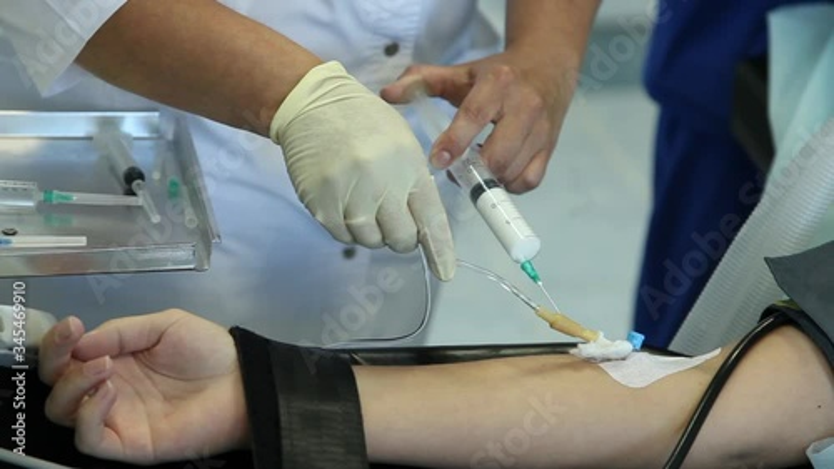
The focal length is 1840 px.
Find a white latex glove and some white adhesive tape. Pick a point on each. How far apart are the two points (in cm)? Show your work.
White latex glove: pixel (361, 167), depth: about 136.6 cm
White adhesive tape: pixel (651, 368), depth: about 137.6 cm
Offset across the image: about 26.3 cm
Depth offset = 137.6 - 136.6 = 1.0 cm
Total distance = sqrt(offset across the image^2 + depth offset^2) = sqrt(26.3^2 + 1.0^2) = 26.3 cm
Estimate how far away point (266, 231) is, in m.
1.647
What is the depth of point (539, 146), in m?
1.594
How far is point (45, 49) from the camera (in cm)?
142.3
